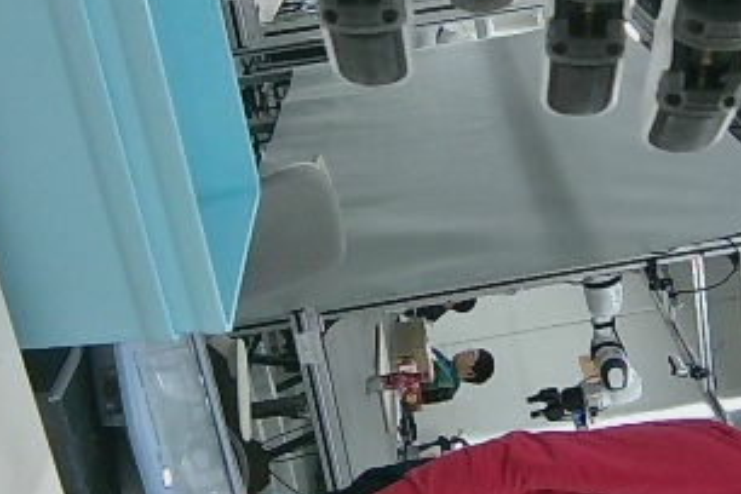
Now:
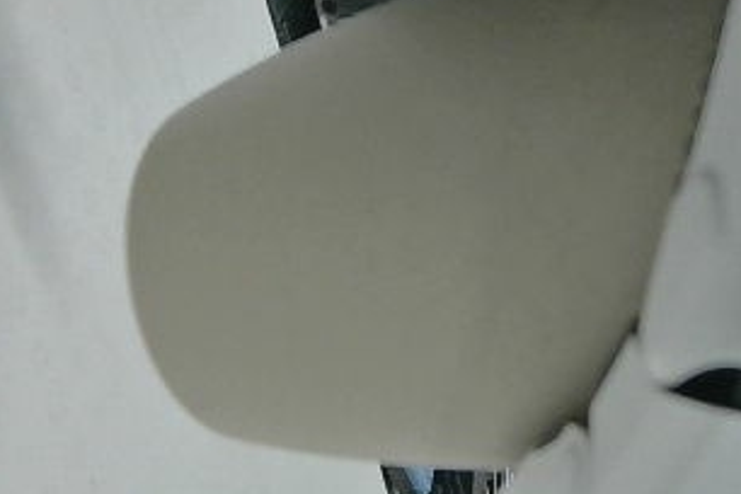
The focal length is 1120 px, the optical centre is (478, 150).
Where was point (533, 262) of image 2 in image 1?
out of view
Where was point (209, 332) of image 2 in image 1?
out of view
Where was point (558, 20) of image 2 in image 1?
out of view
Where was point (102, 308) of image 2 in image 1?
out of view
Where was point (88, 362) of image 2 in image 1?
out of view
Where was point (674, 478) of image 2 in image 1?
out of view
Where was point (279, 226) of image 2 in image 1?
out of view
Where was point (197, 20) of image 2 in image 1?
out of view
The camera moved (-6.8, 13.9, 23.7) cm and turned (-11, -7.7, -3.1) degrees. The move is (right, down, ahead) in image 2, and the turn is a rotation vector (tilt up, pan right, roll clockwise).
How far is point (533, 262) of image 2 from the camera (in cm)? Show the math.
In image 1: out of view, so can't triangulate
Estimated depth ≈ 11.1 cm
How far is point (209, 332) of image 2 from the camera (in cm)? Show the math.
In image 1: out of view, so can't triangulate
Estimated depth ≈ 12.9 cm
